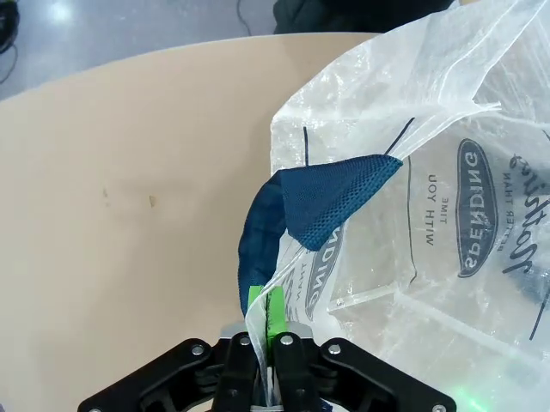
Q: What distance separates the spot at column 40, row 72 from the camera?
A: It's about 865 millimetres away.
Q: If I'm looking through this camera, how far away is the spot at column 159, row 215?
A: Estimated at 353 millimetres.
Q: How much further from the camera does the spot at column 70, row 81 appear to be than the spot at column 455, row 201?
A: 90 millimetres behind.
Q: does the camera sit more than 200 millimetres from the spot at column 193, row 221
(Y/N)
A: Y
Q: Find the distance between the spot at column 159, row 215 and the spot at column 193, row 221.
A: Straight line: 43 millimetres.
